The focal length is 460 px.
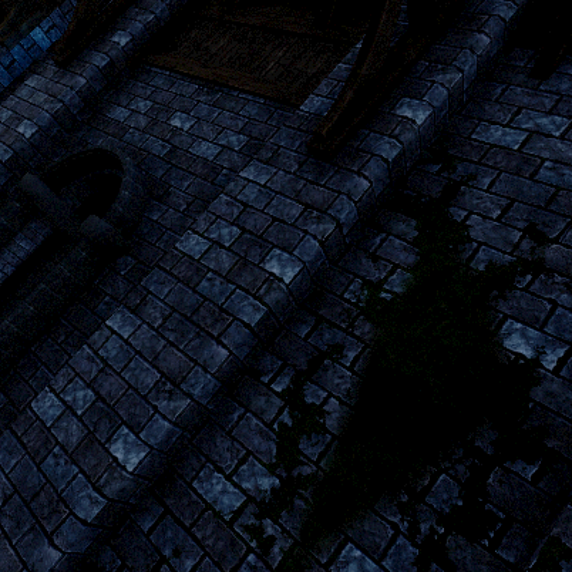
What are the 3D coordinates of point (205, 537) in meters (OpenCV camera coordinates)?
(-0.47, 1.45, 2.46)

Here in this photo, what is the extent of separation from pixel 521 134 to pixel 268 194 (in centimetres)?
183

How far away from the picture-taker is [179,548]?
247 cm

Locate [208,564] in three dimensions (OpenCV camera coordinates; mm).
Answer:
(-438, 1564, 2371)

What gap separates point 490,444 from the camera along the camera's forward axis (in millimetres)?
2270

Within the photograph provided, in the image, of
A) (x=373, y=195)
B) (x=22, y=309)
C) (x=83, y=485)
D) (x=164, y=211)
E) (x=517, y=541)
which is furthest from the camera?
(x=164, y=211)

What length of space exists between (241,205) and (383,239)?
3.48 ft

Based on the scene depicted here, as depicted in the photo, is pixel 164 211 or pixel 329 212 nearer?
pixel 329 212

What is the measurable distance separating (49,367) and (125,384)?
1.10 metres

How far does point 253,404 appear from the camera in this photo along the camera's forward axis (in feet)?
9.31

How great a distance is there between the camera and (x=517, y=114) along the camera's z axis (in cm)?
347

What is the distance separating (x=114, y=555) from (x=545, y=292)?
118 inches

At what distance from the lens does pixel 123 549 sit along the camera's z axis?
2.57 m

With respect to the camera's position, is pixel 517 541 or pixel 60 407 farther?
pixel 60 407

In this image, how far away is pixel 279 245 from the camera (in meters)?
3.12

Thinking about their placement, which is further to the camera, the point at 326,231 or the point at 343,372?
the point at 326,231

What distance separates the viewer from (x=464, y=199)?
126 inches

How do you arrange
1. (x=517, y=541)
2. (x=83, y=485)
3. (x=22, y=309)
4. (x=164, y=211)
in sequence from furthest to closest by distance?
(x=164, y=211) > (x=22, y=309) > (x=83, y=485) > (x=517, y=541)

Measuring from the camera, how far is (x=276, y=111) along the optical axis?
4416mm

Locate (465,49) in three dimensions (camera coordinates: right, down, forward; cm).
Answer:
(131, -169, 358)

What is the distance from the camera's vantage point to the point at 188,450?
280 cm

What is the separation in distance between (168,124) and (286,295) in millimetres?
2775

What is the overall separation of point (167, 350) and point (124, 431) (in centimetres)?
57
